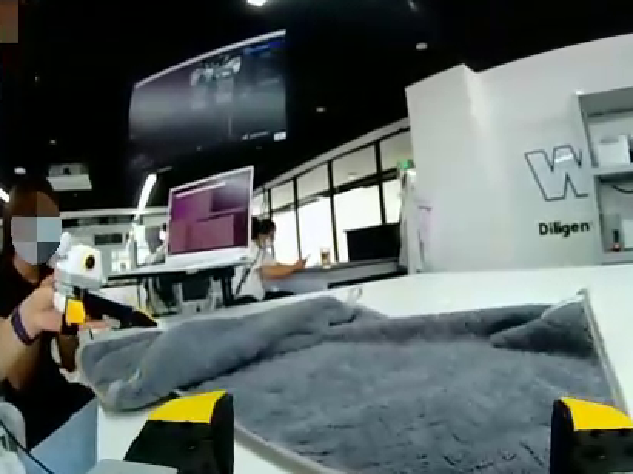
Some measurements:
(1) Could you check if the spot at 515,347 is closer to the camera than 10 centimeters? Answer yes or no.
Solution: No.
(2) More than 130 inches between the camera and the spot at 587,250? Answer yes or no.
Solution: No.
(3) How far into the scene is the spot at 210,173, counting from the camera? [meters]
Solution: 0.971 meters.
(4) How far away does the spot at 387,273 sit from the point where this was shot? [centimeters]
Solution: 288.4 centimeters.
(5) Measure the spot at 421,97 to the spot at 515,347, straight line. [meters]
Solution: 3.234 meters.
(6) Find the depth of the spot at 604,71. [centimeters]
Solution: 166.2 centimeters.
